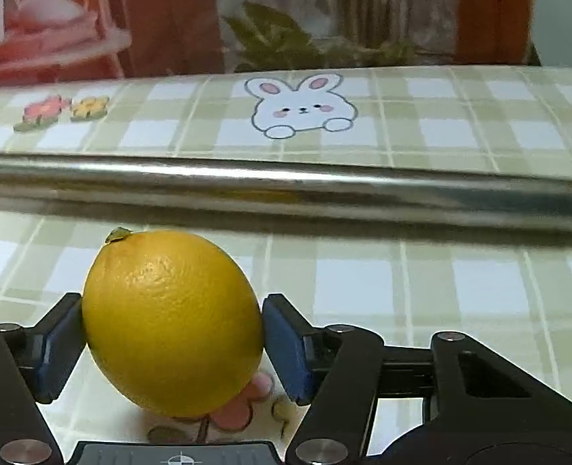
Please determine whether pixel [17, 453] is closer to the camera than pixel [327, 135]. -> Yes.
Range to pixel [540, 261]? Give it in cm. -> 23.0 centimeters.
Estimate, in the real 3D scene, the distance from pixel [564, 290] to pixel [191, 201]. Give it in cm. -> 19.4 centimeters.
